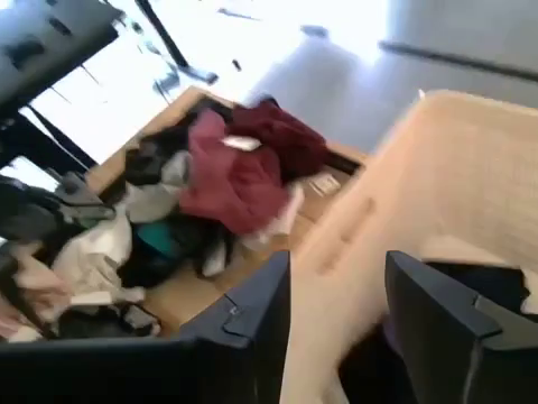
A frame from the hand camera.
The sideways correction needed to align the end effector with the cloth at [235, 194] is 11.5 centimetres to the left.
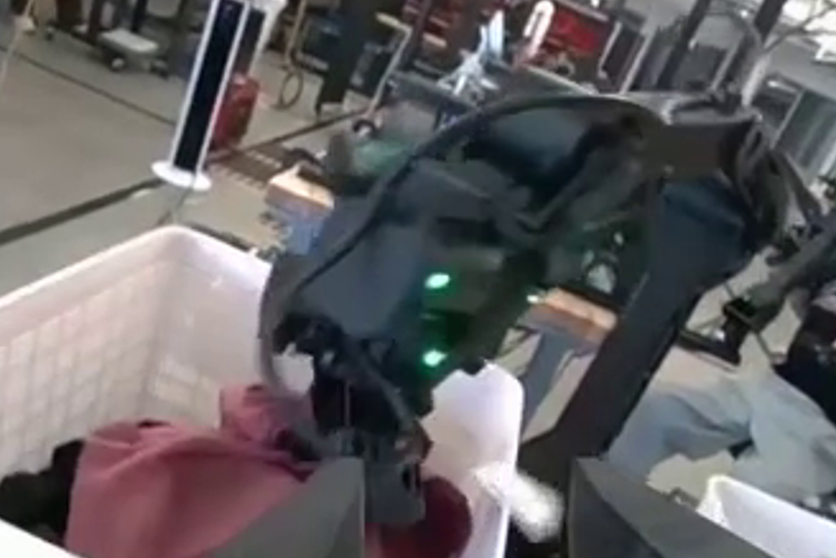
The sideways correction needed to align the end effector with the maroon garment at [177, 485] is 13.4 centimetres to the left.
